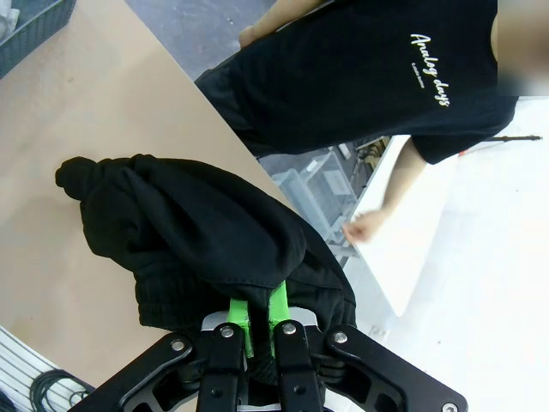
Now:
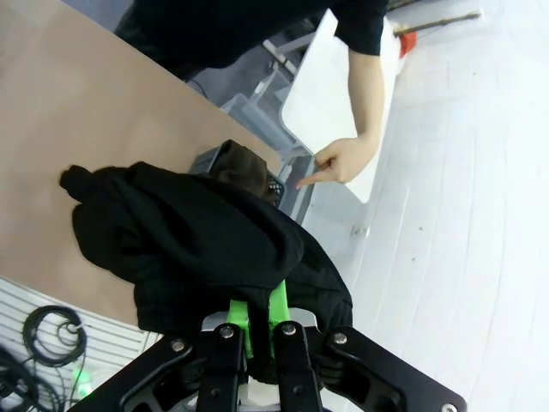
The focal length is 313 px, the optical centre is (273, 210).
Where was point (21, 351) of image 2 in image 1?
[24, 403]
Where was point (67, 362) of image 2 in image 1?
out of view
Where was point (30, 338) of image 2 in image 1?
[38, 395]
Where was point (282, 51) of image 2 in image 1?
hidden
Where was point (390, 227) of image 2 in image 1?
[409, 334]
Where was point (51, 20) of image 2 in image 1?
[139, 57]
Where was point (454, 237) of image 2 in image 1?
[469, 356]
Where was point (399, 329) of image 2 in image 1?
out of view
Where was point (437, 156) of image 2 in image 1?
[469, 272]
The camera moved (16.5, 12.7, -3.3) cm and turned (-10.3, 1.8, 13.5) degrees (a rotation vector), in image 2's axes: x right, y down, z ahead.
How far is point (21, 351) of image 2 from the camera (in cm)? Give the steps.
In image 1: (24, 403)
Lens distortion: too large to triangulate
Depth ≈ 55.5 cm
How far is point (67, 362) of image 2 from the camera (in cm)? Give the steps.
In image 1: out of view, so can't triangulate
Depth ≈ 63.0 cm
